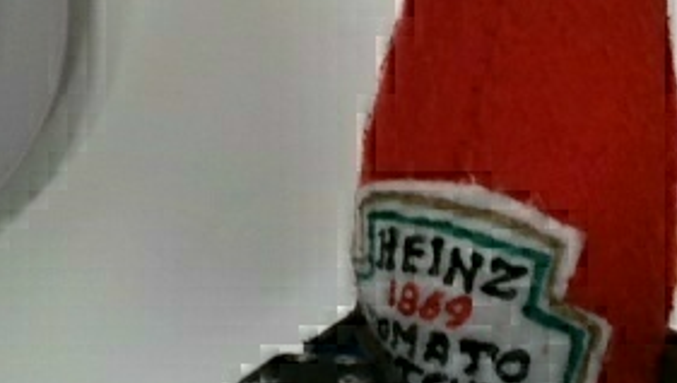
1. Which is nearer in depth, the spot at pixel [405, 311] or the spot at pixel [150, 107]? Reply in plain English.
Should be the spot at pixel [405, 311].
2. Identify whichever of the spot at pixel [59, 283] and the spot at pixel [533, 143] lies farther from the camera. Reply in plain English.
The spot at pixel [59, 283], by depth.
3. What distance separates the spot at pixel [162, 174] from the camera, in inches? Reply in plain English.
It's roughly 12.1 inches from the lens.
